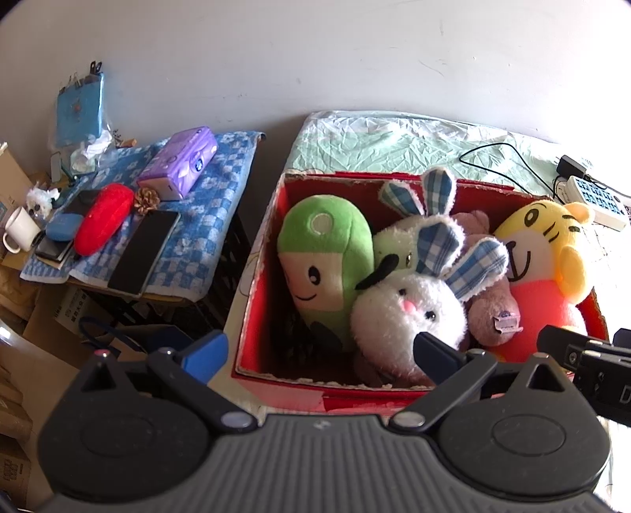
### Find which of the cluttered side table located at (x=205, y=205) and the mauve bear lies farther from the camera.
the cluttered side table

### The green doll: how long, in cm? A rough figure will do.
approximately 10 cm

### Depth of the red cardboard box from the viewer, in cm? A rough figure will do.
approximately 20 cm

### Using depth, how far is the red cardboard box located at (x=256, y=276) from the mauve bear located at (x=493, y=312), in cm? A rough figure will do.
approximately 17 cm

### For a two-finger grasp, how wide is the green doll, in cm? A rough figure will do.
approximately 6 cm

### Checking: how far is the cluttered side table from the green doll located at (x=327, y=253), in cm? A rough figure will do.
approximately 34 cm

